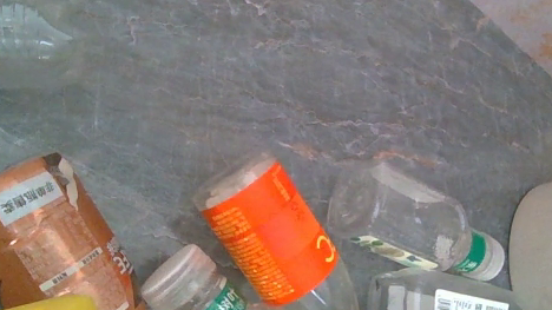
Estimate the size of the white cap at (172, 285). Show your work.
True size ≈ 3.9 cm
Endpoints: (151, 307), (204, 254)
Size in the image = √((204 - 151)² + (307 - 254)²) = 75 px
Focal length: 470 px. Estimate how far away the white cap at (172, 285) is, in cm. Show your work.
Depth = focal length × true size / size in the image = 470 × 3.9 / 75 = 24.4 cm
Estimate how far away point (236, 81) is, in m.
0.357
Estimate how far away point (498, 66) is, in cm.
57.3
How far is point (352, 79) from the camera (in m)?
0.427
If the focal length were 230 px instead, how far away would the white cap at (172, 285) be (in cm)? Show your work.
Depth = focal length × true size / size in the image = 230 × 3.9 / 75 = 12.0 cm
